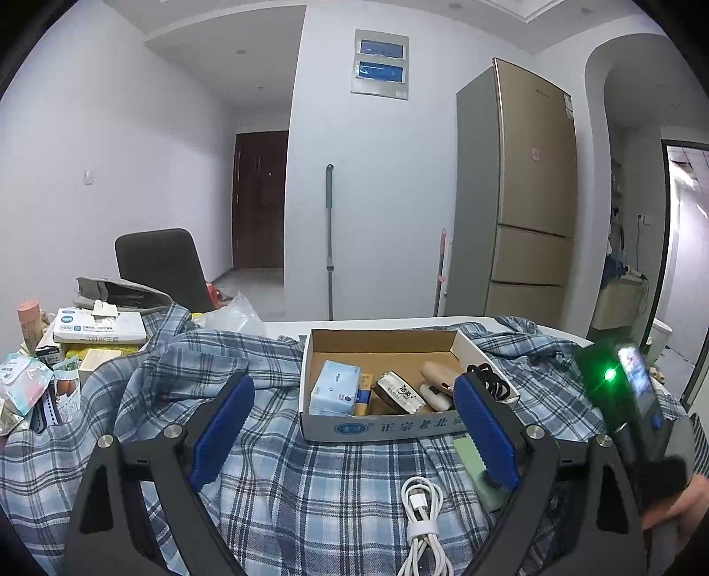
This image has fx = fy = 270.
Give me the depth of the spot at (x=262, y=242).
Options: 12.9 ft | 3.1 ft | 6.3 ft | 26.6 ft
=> 12.9 ft
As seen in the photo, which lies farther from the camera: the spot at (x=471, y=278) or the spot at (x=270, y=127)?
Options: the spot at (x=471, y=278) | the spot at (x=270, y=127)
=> the spot at (x=270, y=127)
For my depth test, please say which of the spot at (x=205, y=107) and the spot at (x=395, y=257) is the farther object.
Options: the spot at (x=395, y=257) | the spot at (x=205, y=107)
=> the spot at (x=205, y=107)
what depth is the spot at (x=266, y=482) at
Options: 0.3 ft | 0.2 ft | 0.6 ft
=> 0.6 ft
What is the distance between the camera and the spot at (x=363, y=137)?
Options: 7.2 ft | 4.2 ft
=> 4.2 ft
